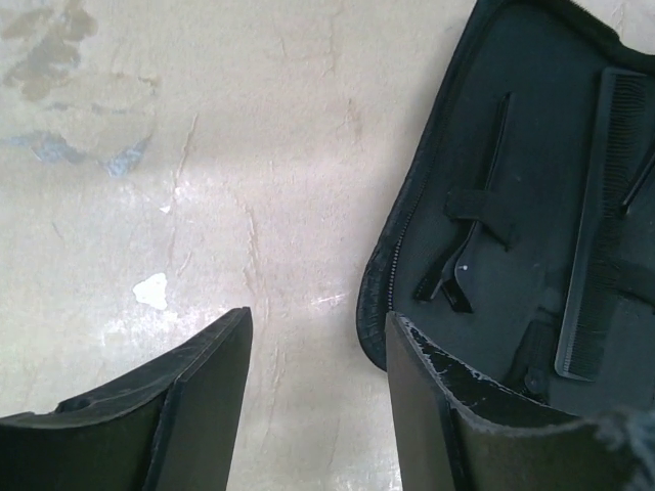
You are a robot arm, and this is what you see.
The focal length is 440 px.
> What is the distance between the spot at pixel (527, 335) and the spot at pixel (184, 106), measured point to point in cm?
21.1
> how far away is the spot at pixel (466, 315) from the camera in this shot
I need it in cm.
20.3
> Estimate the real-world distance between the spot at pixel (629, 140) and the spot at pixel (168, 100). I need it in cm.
24.9
